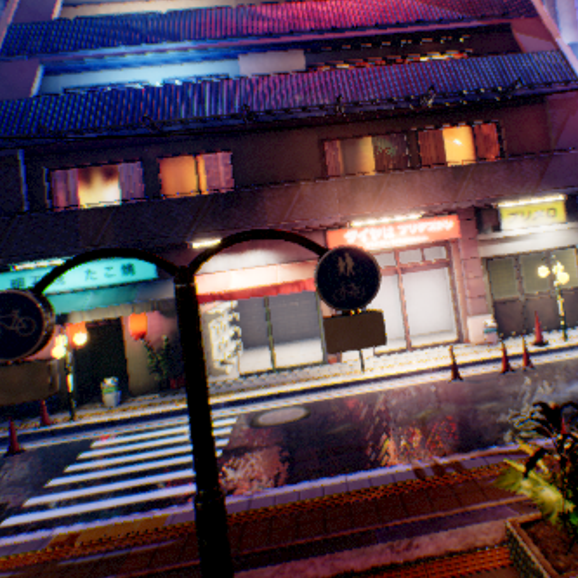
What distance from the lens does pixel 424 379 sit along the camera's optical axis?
1448 cm

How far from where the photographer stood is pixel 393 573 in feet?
18.6

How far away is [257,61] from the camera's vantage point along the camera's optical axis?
18.4 m

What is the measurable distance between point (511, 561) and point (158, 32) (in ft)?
58.2

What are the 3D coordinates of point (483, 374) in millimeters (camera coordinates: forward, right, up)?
(13943, 4998, -2134)

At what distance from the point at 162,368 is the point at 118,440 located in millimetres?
3784

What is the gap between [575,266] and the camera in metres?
16.7

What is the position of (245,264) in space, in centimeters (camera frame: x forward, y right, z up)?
(1680, -117, 80)

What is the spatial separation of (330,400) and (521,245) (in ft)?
24.8

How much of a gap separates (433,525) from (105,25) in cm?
1801

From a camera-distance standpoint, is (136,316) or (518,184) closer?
(518,184)

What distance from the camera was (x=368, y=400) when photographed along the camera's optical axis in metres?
13.5

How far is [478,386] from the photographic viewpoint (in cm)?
1295

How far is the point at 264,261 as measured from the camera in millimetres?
16772

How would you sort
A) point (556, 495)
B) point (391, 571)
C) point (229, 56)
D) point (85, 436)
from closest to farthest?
1. point (556, 495)
2. point (391, 571)
3. point (85, 436)
4. point (229, 56)

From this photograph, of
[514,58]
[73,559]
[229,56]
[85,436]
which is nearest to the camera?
[73,559]

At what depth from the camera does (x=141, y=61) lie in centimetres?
1850

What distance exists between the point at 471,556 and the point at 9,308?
4.75 m

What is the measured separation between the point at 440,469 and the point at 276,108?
434 inches

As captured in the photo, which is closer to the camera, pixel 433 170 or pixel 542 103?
pixel 433 170

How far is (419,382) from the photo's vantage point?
46.7ft

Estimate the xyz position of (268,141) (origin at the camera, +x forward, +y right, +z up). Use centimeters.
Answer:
(1677, -57, 454)

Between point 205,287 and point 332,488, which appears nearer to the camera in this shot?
point 332,488
